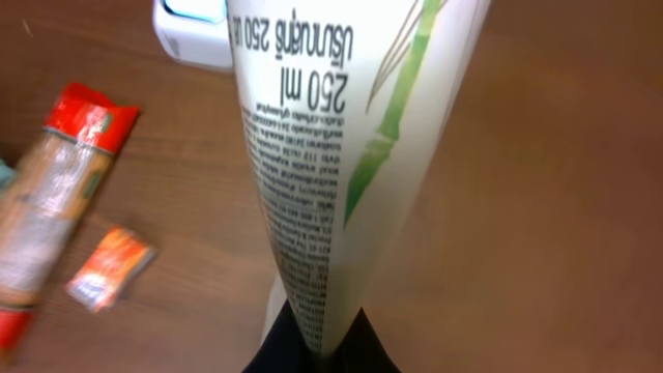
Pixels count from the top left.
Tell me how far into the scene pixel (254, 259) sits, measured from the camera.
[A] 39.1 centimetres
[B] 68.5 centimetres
[A]
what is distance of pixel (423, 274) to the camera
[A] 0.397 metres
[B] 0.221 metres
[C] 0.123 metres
[A]
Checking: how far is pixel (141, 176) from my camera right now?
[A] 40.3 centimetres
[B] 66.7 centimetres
[A]
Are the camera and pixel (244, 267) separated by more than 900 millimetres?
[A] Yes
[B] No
[B]
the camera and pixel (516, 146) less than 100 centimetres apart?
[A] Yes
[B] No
[A]
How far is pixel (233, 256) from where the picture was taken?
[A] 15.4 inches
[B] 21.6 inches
[A]
